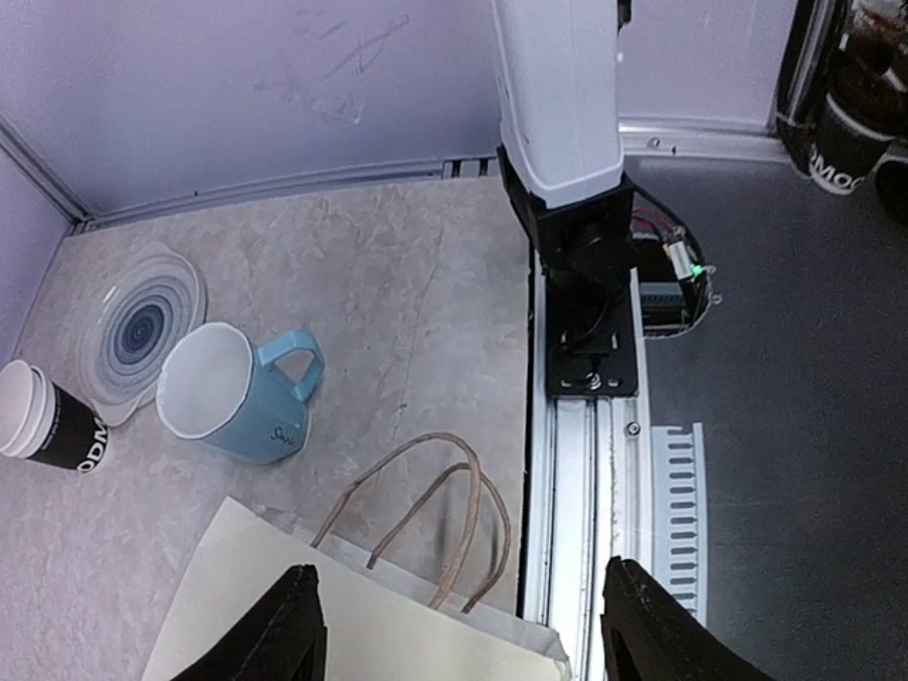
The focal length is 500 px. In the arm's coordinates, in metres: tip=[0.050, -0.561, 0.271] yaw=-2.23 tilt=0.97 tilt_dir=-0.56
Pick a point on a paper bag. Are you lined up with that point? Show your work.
Paper bag: at (383, 623)
Spot straight below the gripper: (518, 593)
Gap right in the picture ≈ -0.062 m
Gap up in the picture ≈ -0.015 m
Picture right, in the arm's axes = (cos(yaw), sin(yaw)) = (cos(-2.23), sin(-2.23)) = (-0.612, -0.790)
Picture up, in the arm's axes = (-sin(yaw), cos(yaw)) = (0.790, -0.612)
Move = gap right × picture right + gap up × picture up = -0.062 × (-0.612, -0.790) + (-0.015) × (0.790, -0.612) = (0.026, 0.058) m
New position = tip + move = (0.050, -0.561) + (0.026, 0.058) = (0.076, -0.503) m
Length of the move = √(0.026² + 0.058²) = 0.064 m
Lined up (within 0.02 m)? 0.064 ≥ 0.02, so no
